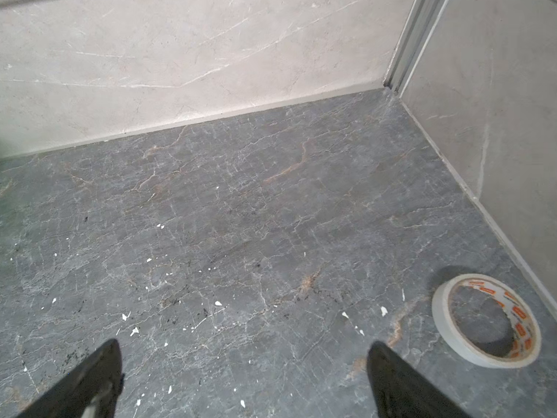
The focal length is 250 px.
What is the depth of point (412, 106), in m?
0.516
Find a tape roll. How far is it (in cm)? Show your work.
Location: (524, 353)
Edge pixels: (455, 352), (517, 295)
Apparent size = sqrt((517 - 455)**2 + (352 - 295)**2) = 84 px
Real size ~ 9.4 cm
Depth = focal length * real size / apparent size = 250 * 9.4 / 84 = 28.0 cm
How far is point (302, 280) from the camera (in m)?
0.331
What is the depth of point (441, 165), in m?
0.399
